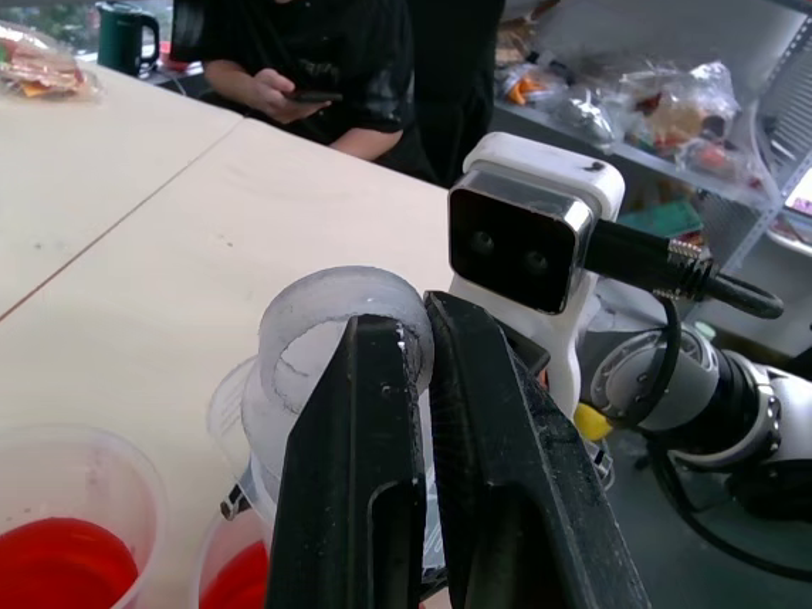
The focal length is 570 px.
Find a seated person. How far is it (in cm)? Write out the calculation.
Position in the image: (317, 27)
Opposite edges: (173, 36), (412, 47)
Apparent size = √((412 - 173)² + (47 - 36)²) = 239 px
True size ≈ 42.9 cm
Depth = focal length × true size / apparent size = 570 × 42.9 / 239 = 102.3 cm
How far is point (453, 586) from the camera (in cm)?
6.6
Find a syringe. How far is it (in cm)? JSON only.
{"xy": [270, 446], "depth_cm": 11.3}
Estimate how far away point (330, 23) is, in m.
0.957
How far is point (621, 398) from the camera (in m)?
0.258
